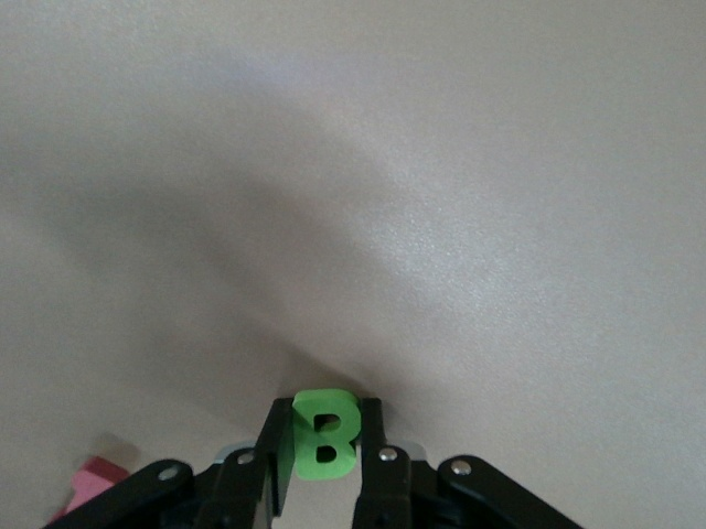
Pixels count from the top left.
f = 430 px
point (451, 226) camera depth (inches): 6.0
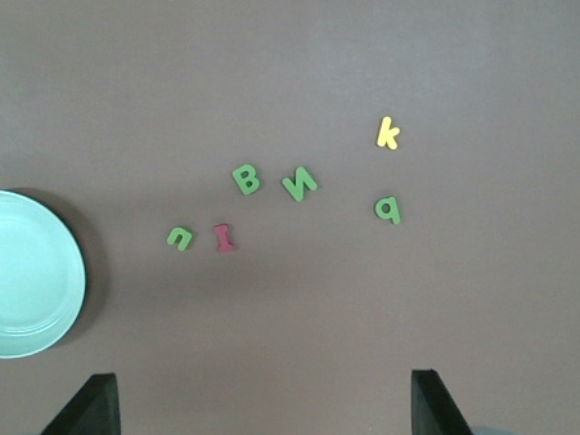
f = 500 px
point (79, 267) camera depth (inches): 22.6
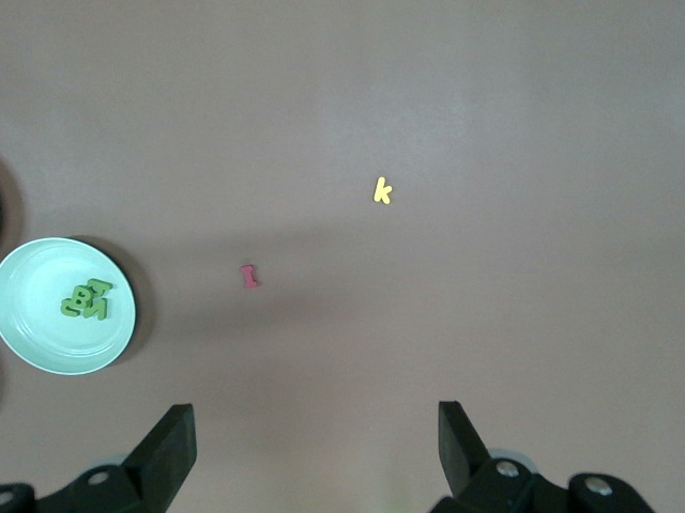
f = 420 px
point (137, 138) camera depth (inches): 21.8
